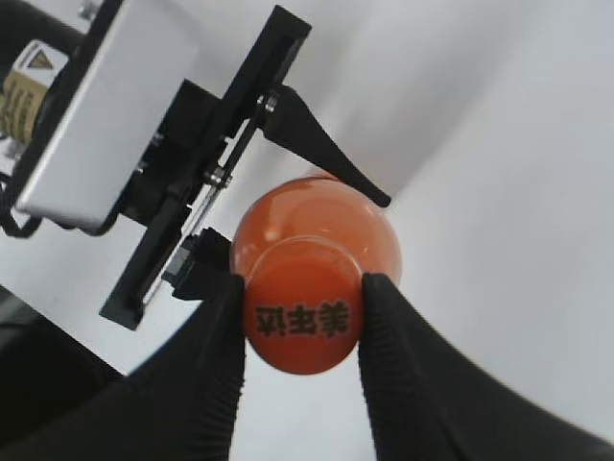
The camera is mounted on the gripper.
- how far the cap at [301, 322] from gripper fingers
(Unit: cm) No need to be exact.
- Roughly 1cm.
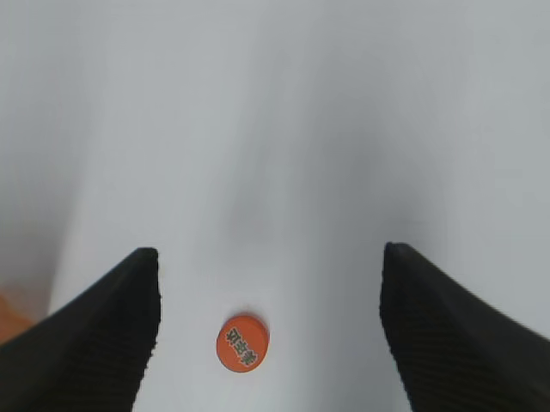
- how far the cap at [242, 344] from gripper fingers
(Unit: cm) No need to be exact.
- Roughly 14cm.
